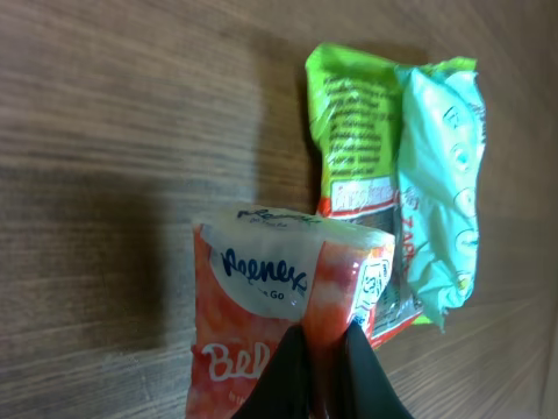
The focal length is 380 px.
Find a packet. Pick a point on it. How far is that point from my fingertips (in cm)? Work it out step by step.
Where the fingertips would meet: at (322, 344), depth ≈ 9.5 cm
Packet: at (293, 268), depth ≈ 9.0 cm
Forward = object depth − fingertip depth = 9.0 − 9.5 = -0.5 cm
Right of the fingertips ≈ -0.7 cm
Down from the fingertips ≈ -2.0 cm
Distance = √(forward² + right² + down²) = √((-0.5)² + (-0.7)² + (-2.0)²) = 2.2 cm
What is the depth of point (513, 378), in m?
0.529
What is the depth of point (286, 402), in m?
0.061
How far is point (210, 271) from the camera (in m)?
0.101
